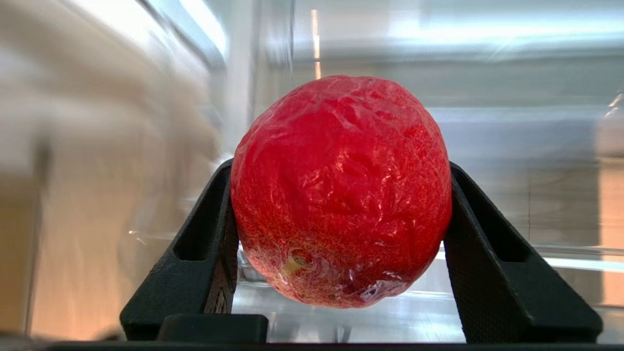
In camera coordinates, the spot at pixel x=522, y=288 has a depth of 6.9 centimetres.
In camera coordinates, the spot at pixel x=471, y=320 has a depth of 8.4 centimetres.
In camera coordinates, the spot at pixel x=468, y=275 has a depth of 8.7 centimetres.
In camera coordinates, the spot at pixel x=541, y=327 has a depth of 6.1 centimetres.
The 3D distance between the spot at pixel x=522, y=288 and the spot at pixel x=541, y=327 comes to 0.9 centimetres.
